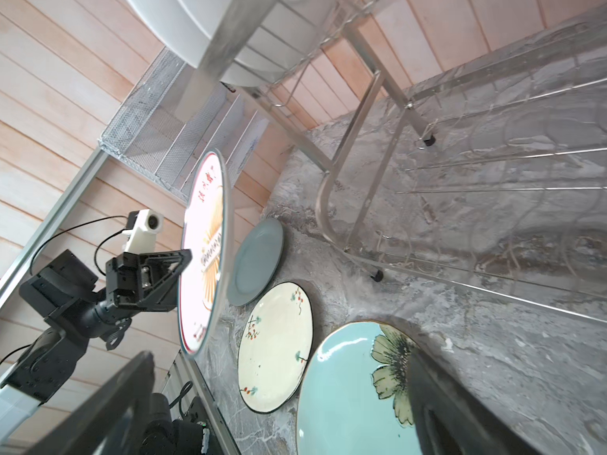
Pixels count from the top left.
What's the distance from the claw tips to the pale blue plate at pixel (348, 421), in mm?
The pale blue plate at pixel (348, 421) sits 293 mm from the gripper's fingertips.
